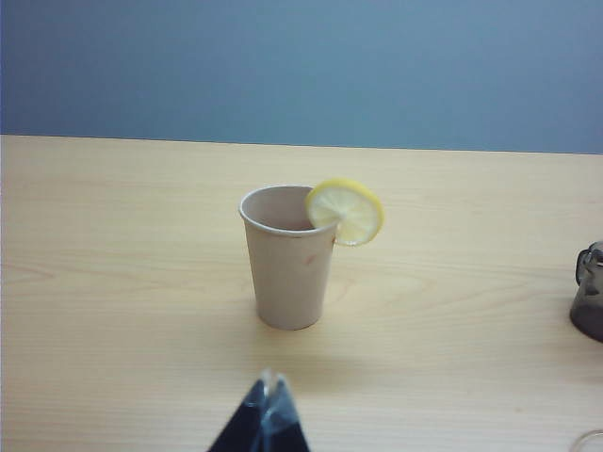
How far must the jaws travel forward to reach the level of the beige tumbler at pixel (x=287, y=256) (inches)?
Something like 6.9 inches.
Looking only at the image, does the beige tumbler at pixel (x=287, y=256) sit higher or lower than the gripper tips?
The beige tumbler at pixel (x=287, y=256) is higher in the image.
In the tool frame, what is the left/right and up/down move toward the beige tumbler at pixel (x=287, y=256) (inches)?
It's 0.3 inches to the left and 3.0 inches down.
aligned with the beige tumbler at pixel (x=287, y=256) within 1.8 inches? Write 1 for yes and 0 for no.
0
